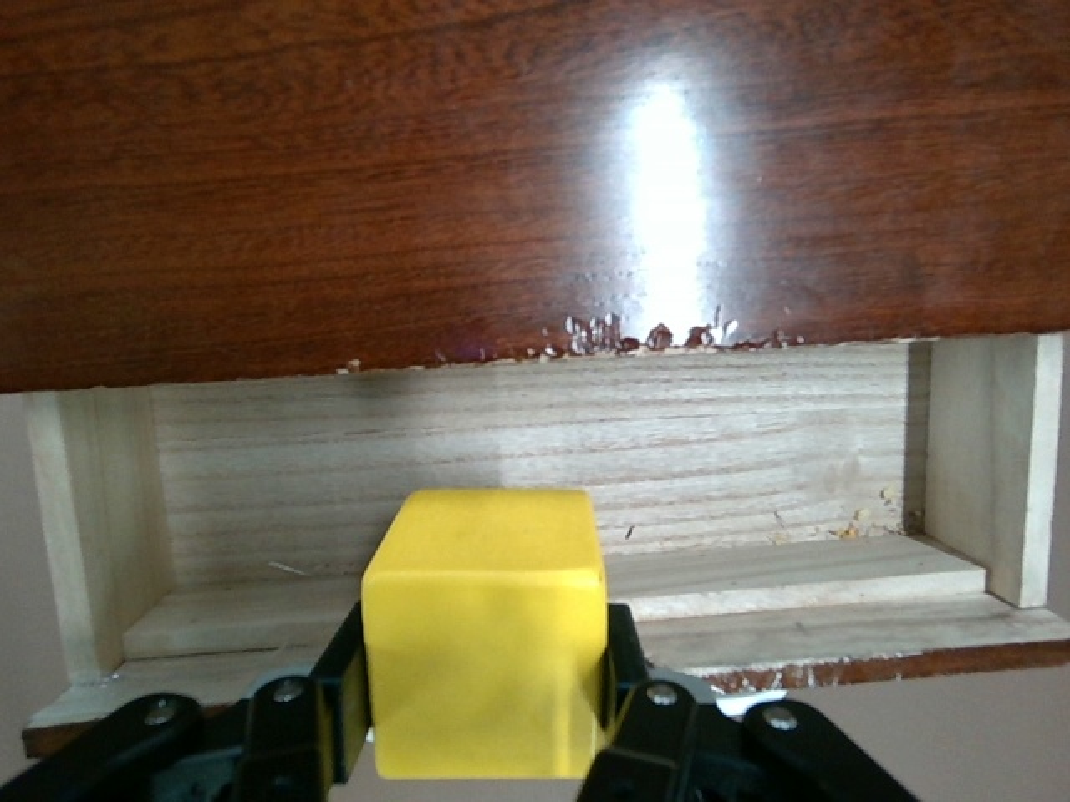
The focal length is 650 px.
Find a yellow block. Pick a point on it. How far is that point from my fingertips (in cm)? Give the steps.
Where the fingertips would meet: pixel (496, 639), depth ≈ 16.4 cm
Yellow block: pixel (485, 580), depth ≈ 13.0 cm
Forward = object depth - fingertip depth = 13.0 - 16.4 = -3.4 cm
Right of the fingertips ≈ 0.0 cm
Down from the fingertips ≈ -2.4 cm
Distance = sqrt(forward^2 + right^2 + down^2) = sqrt((-3.4)^2 + 0.0^2 + (-2.4)^2) = 4.2 cm
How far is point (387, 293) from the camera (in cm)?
15.6
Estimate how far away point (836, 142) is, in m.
0.160
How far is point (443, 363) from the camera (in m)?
0.159
